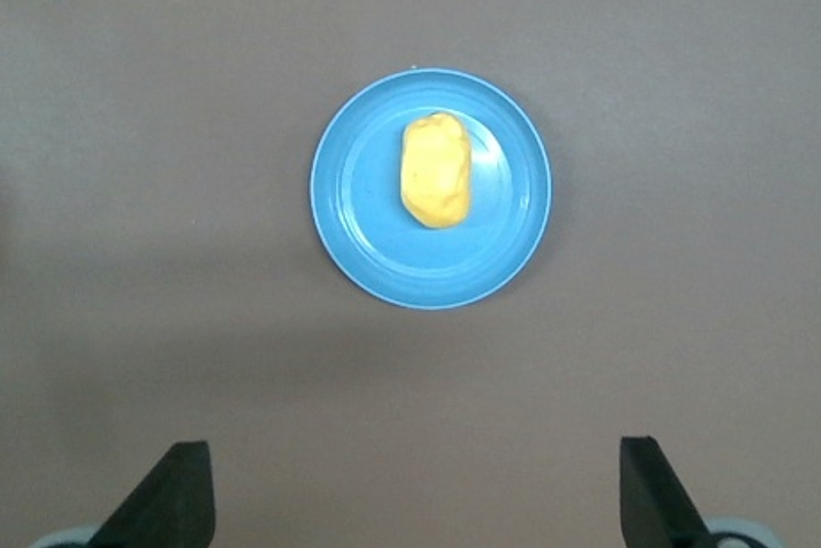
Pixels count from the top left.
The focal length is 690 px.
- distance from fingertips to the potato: 15 inches
